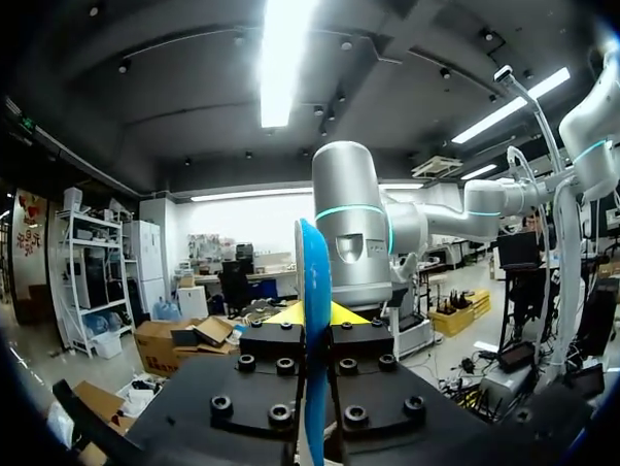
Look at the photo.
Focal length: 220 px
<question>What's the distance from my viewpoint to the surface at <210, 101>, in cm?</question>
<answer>about 258.6 cm</answer>
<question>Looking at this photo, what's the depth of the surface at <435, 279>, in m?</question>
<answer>about 2.841 m</answer>
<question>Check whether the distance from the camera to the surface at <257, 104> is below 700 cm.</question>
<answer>yes</answer>
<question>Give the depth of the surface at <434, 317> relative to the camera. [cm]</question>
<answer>about 194.7 cm</answer>
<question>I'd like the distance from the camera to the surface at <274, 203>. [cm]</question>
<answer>about 502.7 cm</answer>
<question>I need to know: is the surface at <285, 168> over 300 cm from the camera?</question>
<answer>yes</answer>
